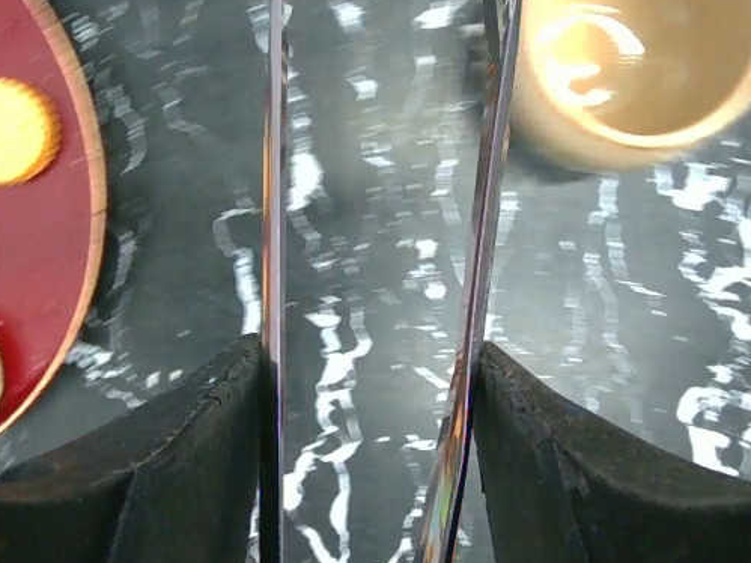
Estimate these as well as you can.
Would nudging the camera rightward bring the orange biscuit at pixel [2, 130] closer to the middle of the view?
no
If someone blew on the orange biscuit from the side facing the middle of the photo, which way would it drift in the image, right or left?
left
